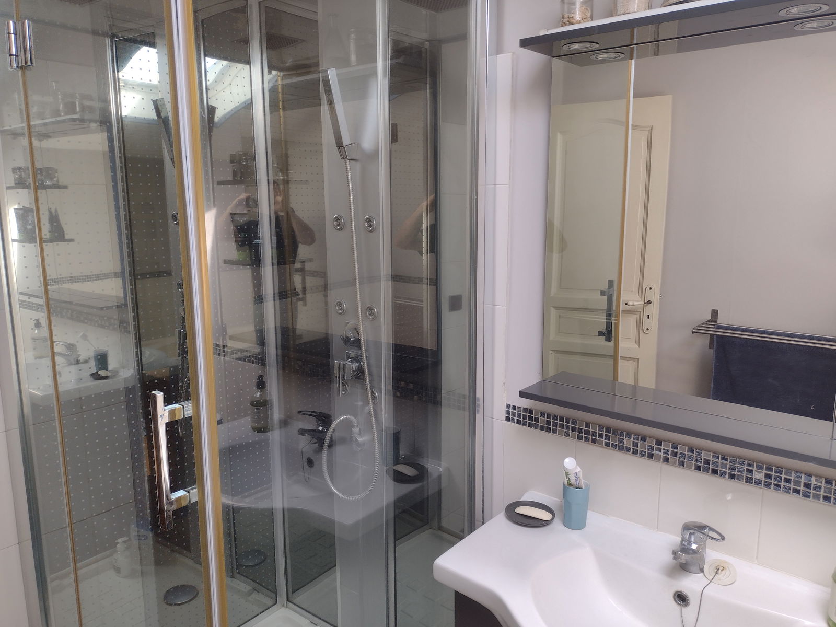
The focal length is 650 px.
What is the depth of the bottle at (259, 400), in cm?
205.7
